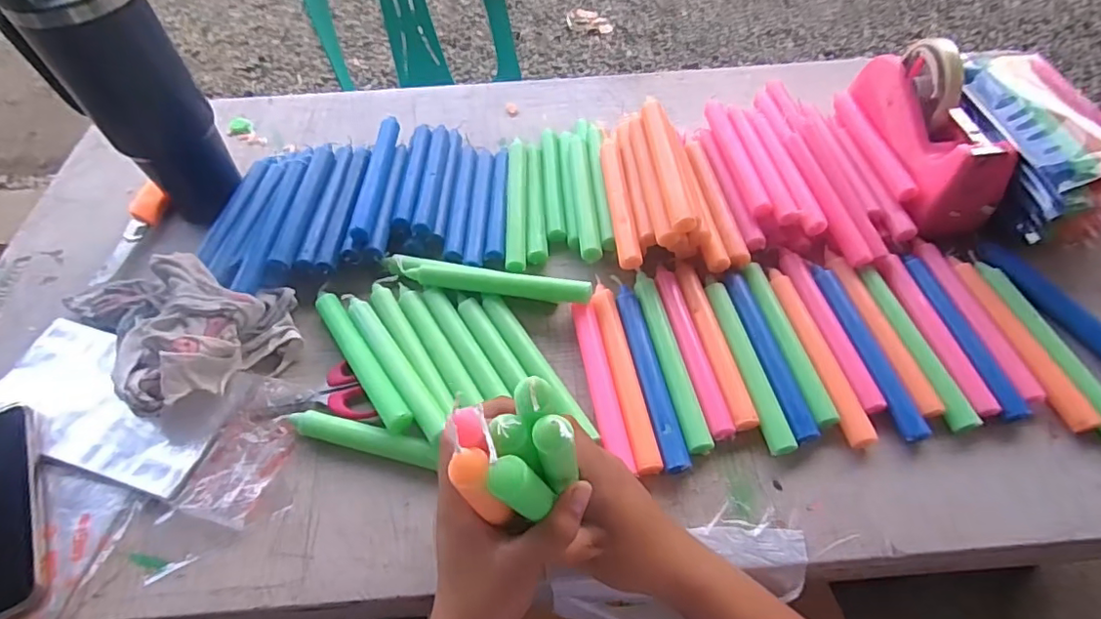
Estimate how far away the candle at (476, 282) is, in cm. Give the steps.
Endpoints: (384, 265), (592, 295)
Real span ~ 18.2 cm
Apparent span = sqrt((592 - 384)**2 + (295 - 265)**2) = 210 px
Focal length ~ 550 px
Depth = focal length * real span / apparent span = 550 * 18.2 / 210 = 47.7 cm
